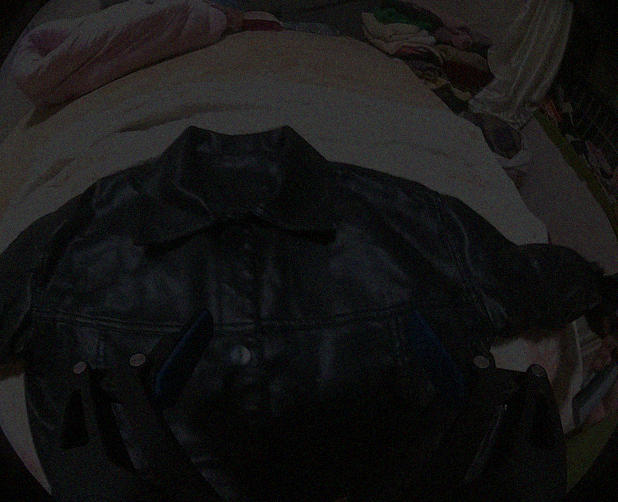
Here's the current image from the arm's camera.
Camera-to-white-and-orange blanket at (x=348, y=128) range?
13.0 inches
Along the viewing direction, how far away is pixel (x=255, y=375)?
5.4 inches
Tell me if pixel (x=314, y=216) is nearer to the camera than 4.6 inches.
No
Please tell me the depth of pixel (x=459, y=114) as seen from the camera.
44.2 inches
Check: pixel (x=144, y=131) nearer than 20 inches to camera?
Yes
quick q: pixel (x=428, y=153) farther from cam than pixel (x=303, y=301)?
Yes
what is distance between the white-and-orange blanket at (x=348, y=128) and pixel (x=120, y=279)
13.9 inches
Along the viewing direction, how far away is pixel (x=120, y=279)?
5.8 inches
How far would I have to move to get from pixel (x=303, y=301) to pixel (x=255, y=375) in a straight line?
2.6 inches
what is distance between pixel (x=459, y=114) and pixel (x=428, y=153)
50.9 inches
